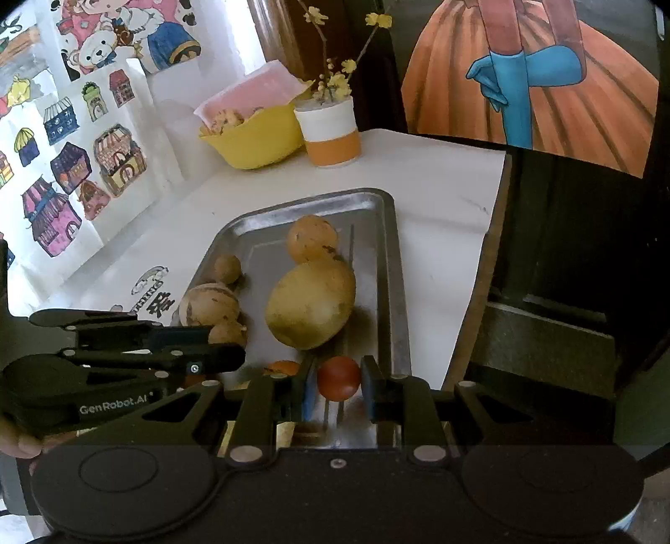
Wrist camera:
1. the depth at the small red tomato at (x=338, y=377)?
Estimated at 13.2 cm.
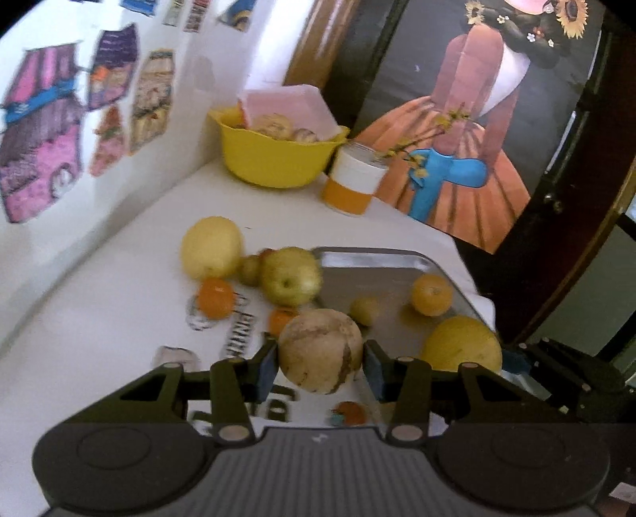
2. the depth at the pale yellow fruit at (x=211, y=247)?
Estimated at 22.2 cm.
